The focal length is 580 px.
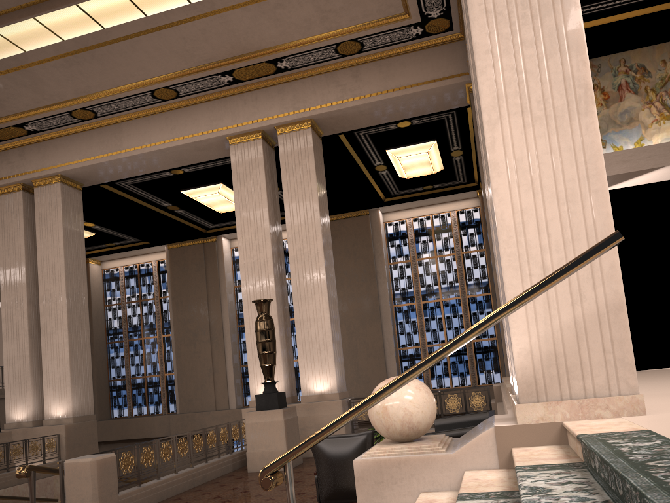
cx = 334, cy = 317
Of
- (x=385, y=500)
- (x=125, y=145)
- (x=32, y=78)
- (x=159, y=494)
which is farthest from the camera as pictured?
(x=125, y=145)

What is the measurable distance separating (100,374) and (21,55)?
12.4m

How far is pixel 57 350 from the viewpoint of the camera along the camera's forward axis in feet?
40.4

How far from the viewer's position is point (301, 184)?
11111 millimetres

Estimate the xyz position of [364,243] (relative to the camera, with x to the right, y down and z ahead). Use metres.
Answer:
(0.89, -2.27, 17.63)

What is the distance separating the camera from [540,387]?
3.63 meters

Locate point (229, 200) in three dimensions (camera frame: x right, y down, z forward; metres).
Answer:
(-2.81, -3.12, 15.32)

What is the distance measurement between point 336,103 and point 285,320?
13.9 feet

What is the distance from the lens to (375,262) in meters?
17.6

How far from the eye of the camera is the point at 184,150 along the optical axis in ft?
39.3

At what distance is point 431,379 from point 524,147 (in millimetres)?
14098

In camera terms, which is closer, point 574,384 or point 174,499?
point 574,384

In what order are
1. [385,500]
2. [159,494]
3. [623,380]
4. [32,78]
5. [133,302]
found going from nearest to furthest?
[623,380], [385,500], [159,494], [32,78], [133,302]

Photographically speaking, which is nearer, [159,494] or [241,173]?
[159,494]

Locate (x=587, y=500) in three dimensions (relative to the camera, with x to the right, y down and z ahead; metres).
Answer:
(0.94, 0.68, 2.15)

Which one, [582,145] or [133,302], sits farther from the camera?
[133,302]

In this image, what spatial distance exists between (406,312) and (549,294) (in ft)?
46.4

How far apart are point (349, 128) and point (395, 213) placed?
21.5ft

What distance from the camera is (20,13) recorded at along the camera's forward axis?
886cm

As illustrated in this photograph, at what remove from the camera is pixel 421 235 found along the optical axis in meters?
17.8

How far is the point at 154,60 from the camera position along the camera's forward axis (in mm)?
10337

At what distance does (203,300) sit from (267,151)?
834 centimetres

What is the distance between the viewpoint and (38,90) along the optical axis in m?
10.9
